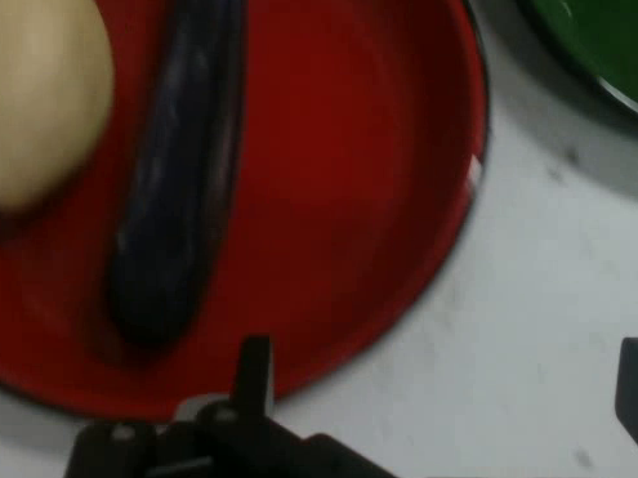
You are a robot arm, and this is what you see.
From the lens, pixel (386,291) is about 29.2 centimetres away.
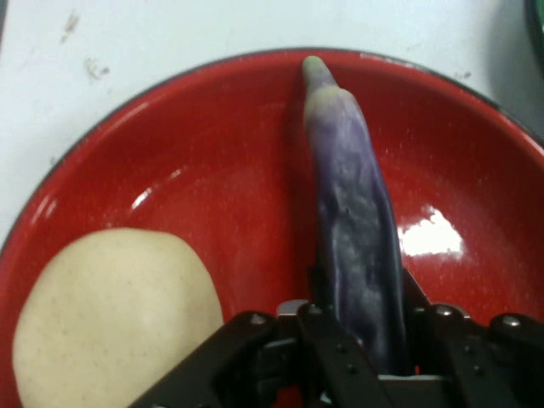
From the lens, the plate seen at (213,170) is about 24.6 centimetres away.
